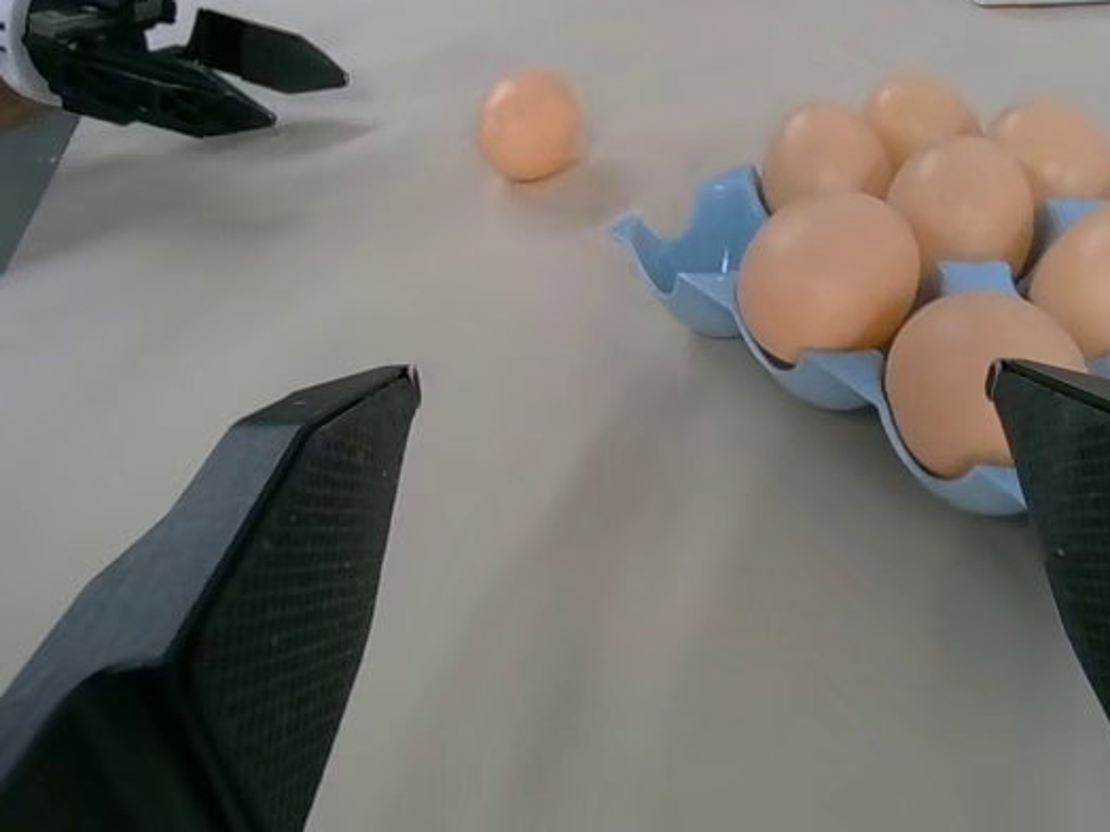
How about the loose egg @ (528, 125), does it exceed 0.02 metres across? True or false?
true
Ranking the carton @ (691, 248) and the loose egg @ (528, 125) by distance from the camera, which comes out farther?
the loose egg
